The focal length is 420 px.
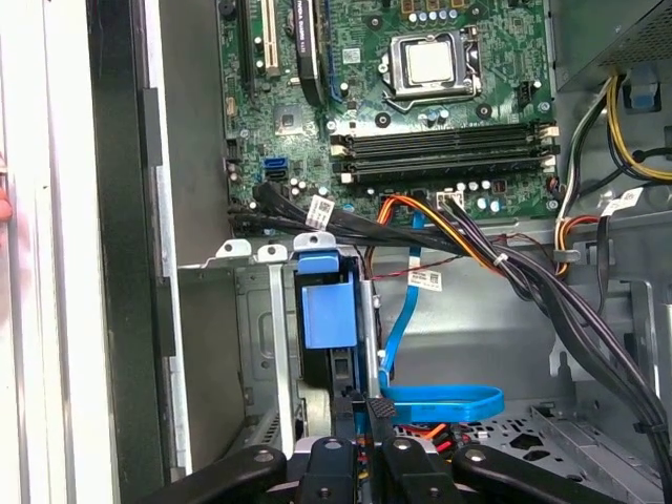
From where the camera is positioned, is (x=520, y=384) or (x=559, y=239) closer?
(x=559, y=239)

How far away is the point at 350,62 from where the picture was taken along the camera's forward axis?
1.043 feet

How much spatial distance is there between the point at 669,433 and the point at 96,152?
273 mm

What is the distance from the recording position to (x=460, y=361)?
329 mm

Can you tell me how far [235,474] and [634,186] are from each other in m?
0.34

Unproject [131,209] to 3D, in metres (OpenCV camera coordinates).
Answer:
(-0.079, -0.019, 0.162)

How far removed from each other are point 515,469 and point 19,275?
0.41 metres

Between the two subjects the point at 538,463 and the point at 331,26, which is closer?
the point at 538,463

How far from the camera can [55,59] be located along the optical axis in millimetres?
356

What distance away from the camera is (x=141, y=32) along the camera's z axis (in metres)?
0.17

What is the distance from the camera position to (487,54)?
12.25 inches

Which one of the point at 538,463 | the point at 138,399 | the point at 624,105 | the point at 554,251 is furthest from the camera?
the point at 624,105

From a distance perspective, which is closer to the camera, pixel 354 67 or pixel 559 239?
pixel 559 239

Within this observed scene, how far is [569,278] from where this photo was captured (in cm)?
28.2

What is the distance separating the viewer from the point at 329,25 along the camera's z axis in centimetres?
30.5

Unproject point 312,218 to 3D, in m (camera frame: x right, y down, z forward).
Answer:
(-0.013, -0.023, 0.249)

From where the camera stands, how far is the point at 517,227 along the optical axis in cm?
31.6

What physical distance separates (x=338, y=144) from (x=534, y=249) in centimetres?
16.8

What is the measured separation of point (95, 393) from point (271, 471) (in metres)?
0.32

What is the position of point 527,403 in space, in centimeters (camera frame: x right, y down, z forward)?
(15.1, 11.4, 32.2)

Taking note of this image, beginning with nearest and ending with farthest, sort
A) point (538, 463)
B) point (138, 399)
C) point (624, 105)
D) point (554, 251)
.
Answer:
1. point (138, 399)
2. point (538, 463)
3. point (554, 251)
4. point (624, 105)

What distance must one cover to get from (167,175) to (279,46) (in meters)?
0.20

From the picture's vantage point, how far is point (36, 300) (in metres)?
0.35
